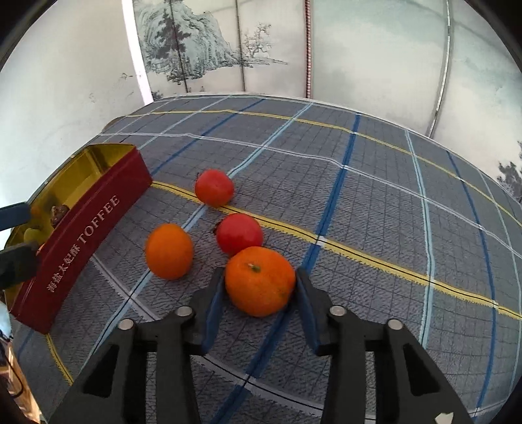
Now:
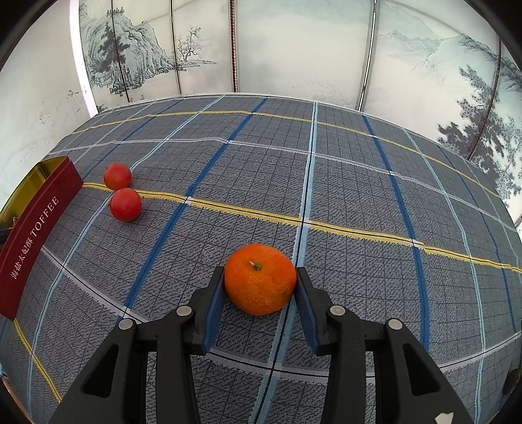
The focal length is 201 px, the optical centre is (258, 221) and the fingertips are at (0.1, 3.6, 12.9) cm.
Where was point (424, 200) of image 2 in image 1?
[500, 258]
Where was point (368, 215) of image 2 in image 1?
[470, 276]
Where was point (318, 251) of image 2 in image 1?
[439, 312]
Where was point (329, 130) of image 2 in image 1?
[428, 168]
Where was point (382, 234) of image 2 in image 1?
[477, 296]
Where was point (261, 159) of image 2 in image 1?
[384, 197]
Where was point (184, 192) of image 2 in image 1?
[314, 229]
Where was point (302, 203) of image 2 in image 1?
[428, 260]
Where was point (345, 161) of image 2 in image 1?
[449, 210]
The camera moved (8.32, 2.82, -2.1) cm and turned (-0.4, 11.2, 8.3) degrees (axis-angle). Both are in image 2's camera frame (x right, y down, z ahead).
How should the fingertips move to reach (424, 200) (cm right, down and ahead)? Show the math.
In image 1: (500, 258)
Lens distortion: too large to triangulate
Depth ~ 17.9 cm
Right of the camera ~ 19.9 cm
Down from the camera ~ -2.6 cm
Offset = (right, down, depth) - fingertips = (19.9, -2.6, 17.9) - (0.1, 3.6, 12.9) = (19.8, -6.2, 5.0) cm
Is that point where the fingertips would close? no
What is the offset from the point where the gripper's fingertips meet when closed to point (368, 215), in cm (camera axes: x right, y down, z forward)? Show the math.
In image 1: (470, 276)
Lens distortion: too large to triangulate
Depth ~ 16.3 cm
Right of the camera ~ 9.9 cm
Down from the camera ~ -0.5 cm
Offset = (right, down, depth) - fingertips = (9.9, -0.5, 16.3) - (0.1, 3.6, 12.9) = (9.8, -4.1, 3.4) cm
Is that point where the fingertips would close? no
